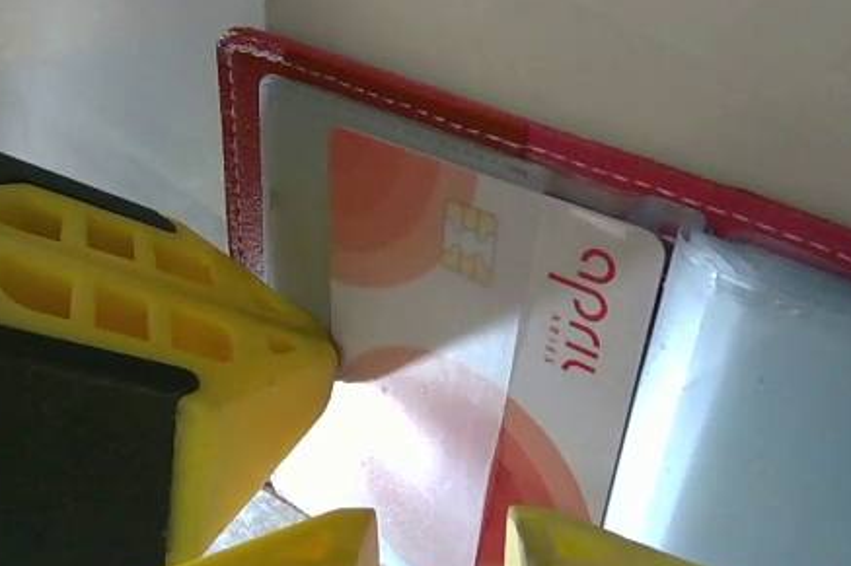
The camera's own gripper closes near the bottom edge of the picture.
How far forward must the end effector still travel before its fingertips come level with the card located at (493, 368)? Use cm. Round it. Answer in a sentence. The forward offset of the card located at (493, 368) from the gripper's fingertips along the gripper's pointing direction is 3 cm.
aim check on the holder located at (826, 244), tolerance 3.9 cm No
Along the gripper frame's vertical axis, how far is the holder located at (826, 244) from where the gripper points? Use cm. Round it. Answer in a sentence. The TCP, moving up or down in the gripper's own frame to center on the holder located at (826, 244), needs to go 4 cm up.
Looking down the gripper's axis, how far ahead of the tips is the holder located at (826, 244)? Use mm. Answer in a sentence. In the gripper's forward direction, the gap from the tips to the holder located at (826, 244) measures 5 mm.
